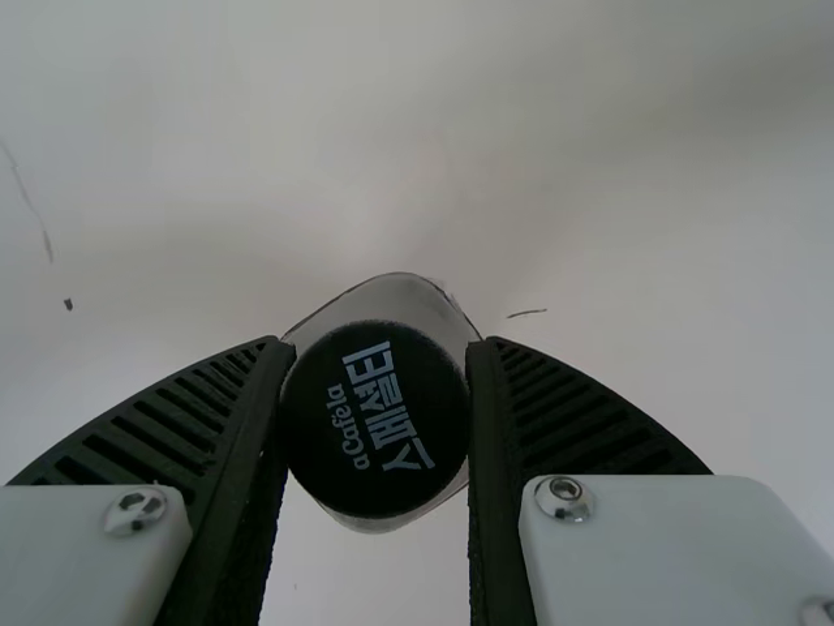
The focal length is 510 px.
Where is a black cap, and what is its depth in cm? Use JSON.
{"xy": [374, 401], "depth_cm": 10.4}
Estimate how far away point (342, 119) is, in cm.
30.3
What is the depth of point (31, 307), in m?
0.283
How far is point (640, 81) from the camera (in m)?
0.311
